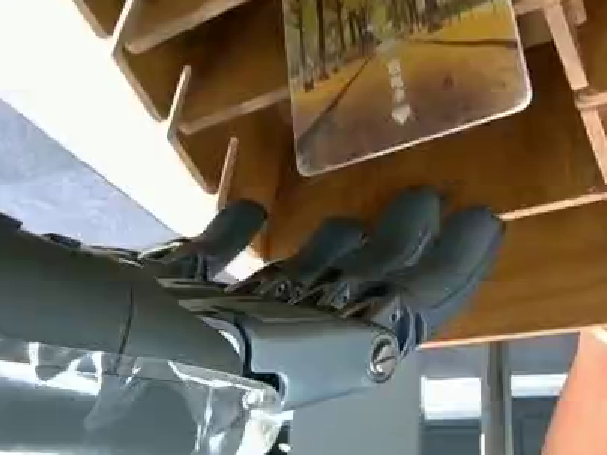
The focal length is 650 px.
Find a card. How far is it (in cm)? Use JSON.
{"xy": [403, 38], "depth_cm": 13.9}
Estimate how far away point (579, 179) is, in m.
0.153
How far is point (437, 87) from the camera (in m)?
0.132
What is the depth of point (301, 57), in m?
0.153
